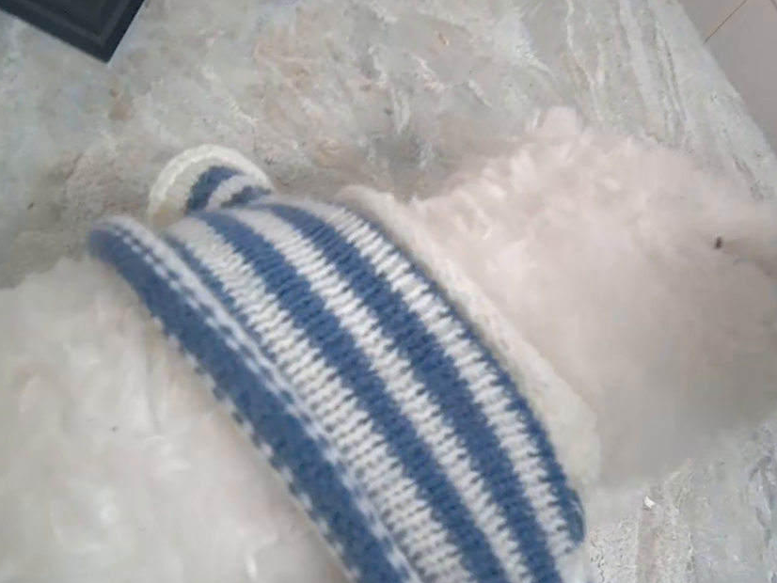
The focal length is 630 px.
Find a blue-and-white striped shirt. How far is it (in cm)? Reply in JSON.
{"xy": [359, 370], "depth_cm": 10.8}
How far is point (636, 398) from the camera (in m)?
0.136
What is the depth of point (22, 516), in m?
0.097
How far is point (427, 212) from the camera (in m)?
0.138
